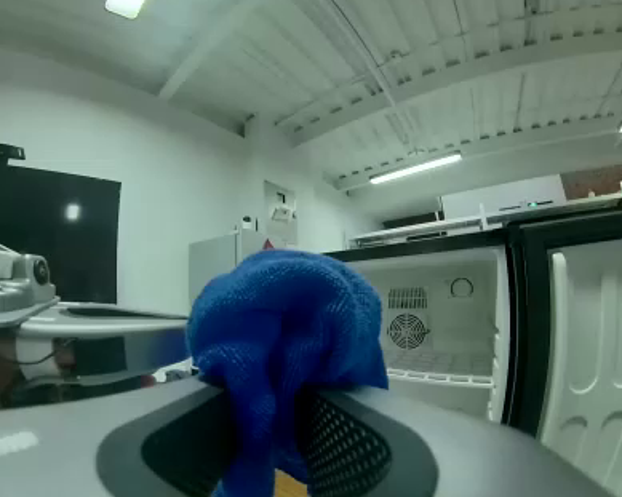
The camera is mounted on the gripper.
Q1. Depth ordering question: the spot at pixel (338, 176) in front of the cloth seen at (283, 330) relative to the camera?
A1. no

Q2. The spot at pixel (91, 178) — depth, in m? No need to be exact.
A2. 0.88 meters

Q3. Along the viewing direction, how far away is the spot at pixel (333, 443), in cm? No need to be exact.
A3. 7 centimeters

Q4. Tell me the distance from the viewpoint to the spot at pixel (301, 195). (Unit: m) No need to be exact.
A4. 2.73 meters

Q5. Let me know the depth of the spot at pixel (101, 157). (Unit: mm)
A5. 1219 millimeters

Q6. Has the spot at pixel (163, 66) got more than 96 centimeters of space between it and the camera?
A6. yes

